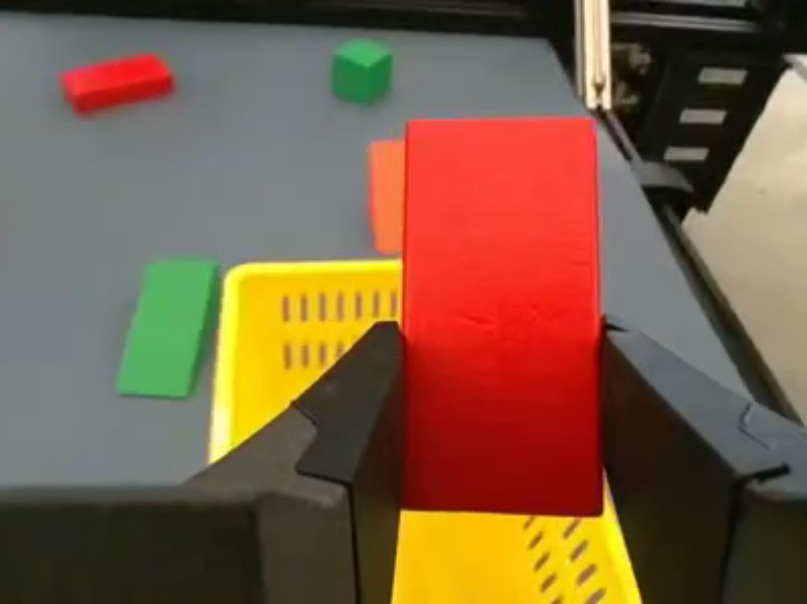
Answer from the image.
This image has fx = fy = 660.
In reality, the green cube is 4.1 centimeters wide.
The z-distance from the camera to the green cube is 42.6 centimeters.
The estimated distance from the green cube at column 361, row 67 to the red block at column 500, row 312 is 34.7 centimeters.
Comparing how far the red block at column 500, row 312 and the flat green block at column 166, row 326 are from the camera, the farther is the flat green block.
